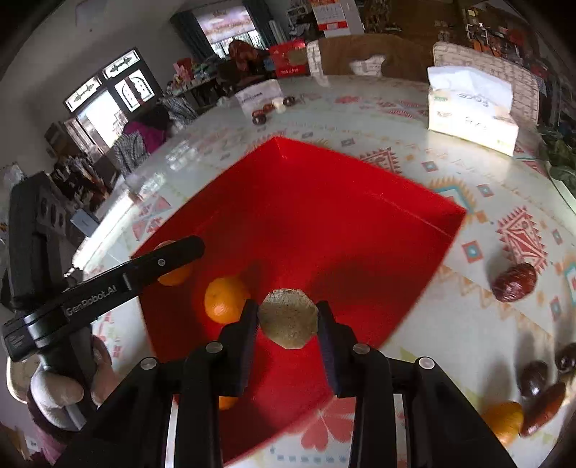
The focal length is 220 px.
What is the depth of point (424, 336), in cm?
11.4
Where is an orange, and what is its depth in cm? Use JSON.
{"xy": [226, 295], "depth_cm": 14.3}
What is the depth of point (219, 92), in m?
2.759
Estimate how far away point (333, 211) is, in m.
0.192
